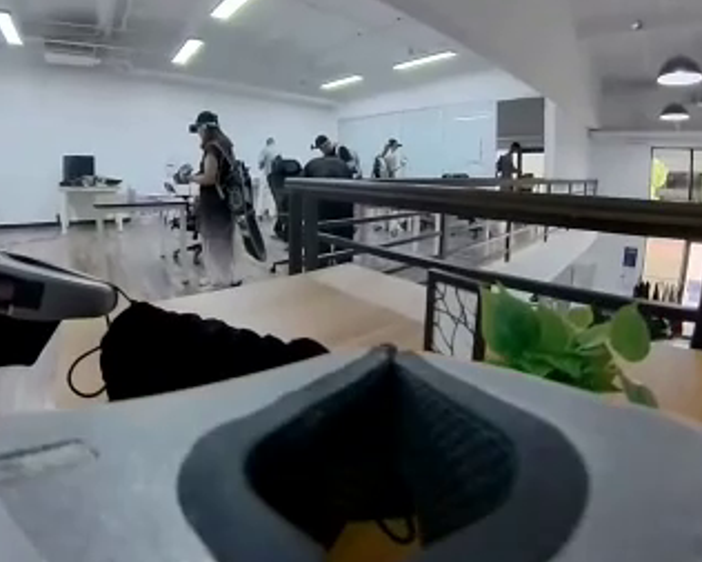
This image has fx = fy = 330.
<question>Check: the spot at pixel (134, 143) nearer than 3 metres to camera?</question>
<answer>no</answer>
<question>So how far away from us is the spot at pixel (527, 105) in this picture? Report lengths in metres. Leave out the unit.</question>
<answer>4.10</answer>
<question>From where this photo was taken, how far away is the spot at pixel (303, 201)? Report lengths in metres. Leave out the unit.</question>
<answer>1.44</answer>
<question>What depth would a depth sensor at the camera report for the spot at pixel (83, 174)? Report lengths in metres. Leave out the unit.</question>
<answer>4.30</answer>
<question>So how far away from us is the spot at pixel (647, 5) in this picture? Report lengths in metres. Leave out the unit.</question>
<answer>2.19</answer>
